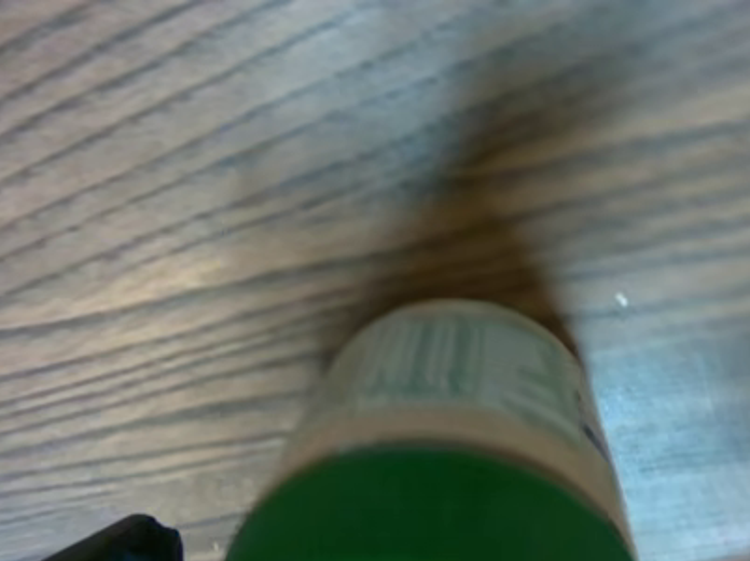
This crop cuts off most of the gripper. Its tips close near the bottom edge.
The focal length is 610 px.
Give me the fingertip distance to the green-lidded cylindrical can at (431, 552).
I'd put it at 0.028 m.
